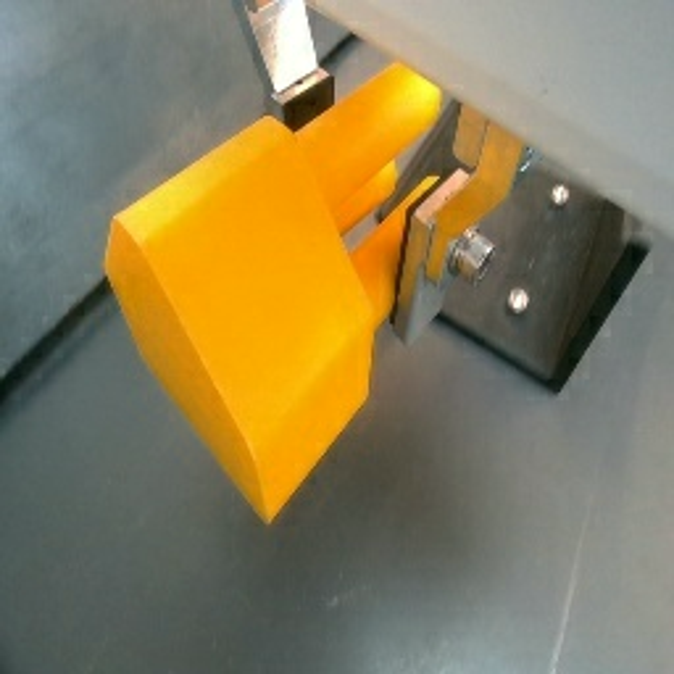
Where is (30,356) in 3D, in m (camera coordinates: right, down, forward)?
(-0.151, 0.006, 0.206)

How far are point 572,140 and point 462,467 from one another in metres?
0.14

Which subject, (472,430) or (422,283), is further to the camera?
(472,430)

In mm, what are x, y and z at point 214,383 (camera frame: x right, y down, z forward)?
(-24, 7, 86)

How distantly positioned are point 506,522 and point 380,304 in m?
0.10

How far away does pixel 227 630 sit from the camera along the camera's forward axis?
15.5cm

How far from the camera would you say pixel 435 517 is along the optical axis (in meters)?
0.17

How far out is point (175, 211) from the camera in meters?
0.09

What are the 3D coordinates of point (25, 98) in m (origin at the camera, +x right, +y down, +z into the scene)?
(-0.156, -0.093, 0.210)

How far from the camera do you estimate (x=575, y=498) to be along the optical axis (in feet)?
0.58

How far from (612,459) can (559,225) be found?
11.0 cm

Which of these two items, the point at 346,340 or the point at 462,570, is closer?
the point at 346,340

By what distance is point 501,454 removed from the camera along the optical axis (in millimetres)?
186

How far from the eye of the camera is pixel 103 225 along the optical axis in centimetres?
22.7

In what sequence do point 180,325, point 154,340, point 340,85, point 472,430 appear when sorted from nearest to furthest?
point 180,325, point 154,340, point 472,430, point 340,85

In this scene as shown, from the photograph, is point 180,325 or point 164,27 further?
point 164,27

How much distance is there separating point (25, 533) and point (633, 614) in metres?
0.25

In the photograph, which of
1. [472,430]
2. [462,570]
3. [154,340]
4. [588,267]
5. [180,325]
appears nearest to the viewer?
[180,325]

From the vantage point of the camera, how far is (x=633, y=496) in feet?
0.58

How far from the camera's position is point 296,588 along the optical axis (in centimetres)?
16.2

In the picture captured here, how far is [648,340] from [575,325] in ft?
0.21

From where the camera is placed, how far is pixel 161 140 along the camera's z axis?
0.25m

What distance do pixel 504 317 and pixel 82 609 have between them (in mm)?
213
